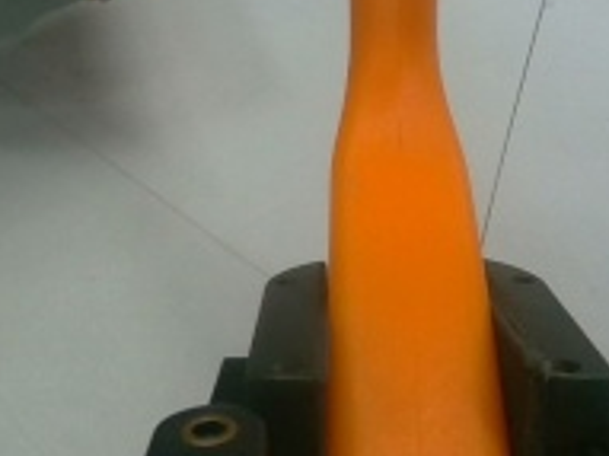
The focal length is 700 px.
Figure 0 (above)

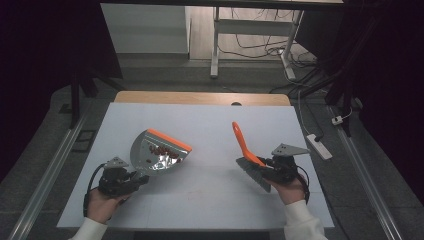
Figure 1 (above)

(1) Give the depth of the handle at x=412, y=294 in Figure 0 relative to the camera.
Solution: Approx. 90 mm.
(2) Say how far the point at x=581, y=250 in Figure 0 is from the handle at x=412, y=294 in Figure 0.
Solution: Approx. 158 mm.
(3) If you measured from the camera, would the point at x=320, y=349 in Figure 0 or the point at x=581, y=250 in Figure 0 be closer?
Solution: The point at x=320, y=349 in Figure 0.
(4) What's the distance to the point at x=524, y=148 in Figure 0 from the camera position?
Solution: Approx. 264 mm.
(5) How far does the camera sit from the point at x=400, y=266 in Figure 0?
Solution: Approx. 93 mm.
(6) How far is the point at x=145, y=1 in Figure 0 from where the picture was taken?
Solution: Approx. 392 mm.
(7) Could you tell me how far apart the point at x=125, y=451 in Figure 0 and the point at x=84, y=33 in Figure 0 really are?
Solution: Approx. 249 mm.
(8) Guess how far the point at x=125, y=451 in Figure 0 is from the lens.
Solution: Approx. 207 mm.
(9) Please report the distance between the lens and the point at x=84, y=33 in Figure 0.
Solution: Approx. 379 mm.
